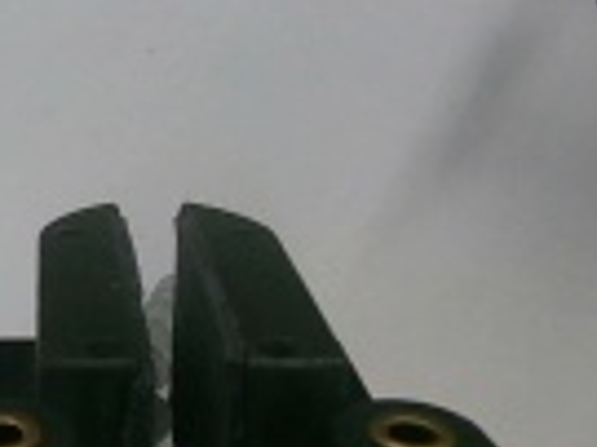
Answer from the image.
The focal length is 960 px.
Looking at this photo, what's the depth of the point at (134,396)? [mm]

83mm

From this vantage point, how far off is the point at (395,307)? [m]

0.298m

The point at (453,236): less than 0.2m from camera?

no

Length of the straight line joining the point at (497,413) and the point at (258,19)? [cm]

18.2cm

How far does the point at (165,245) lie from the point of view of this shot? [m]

0.305m

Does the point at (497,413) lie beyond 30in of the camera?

no

